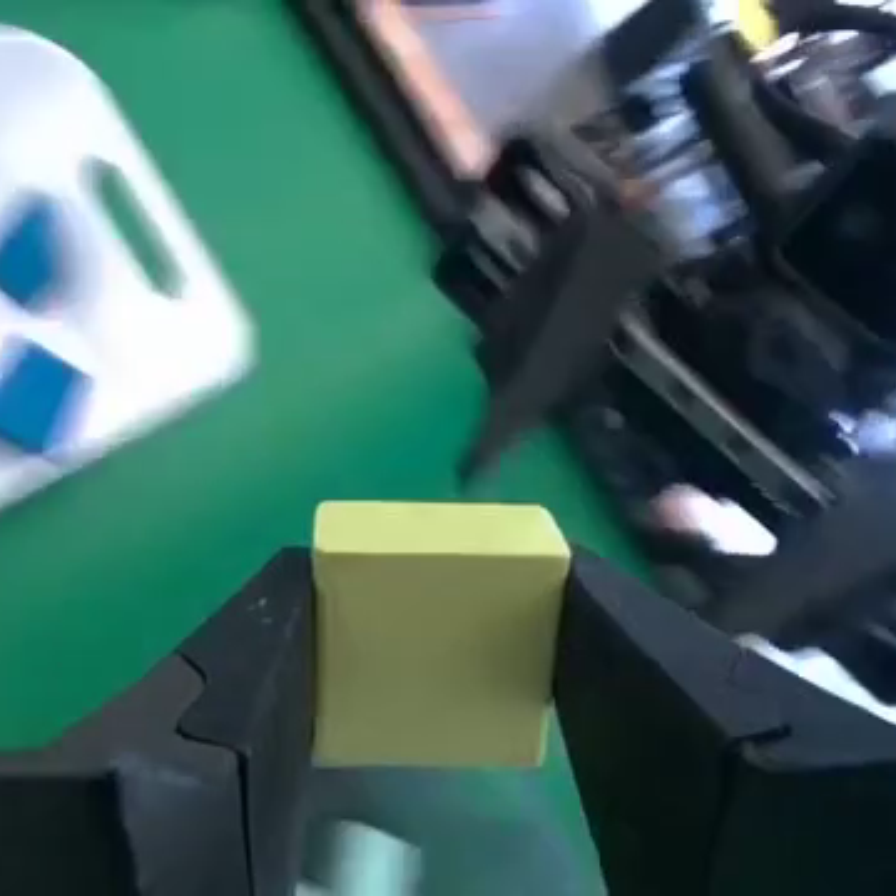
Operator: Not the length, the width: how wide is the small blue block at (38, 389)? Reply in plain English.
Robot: In reality, the small blue block at (38, 389) is 1.0 inches wide.
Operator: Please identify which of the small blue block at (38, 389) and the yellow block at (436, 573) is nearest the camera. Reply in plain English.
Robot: The small blue block at (38, 389) and the yellow block at (436, 573) differ in depth, and the closer of them is the yellow block.
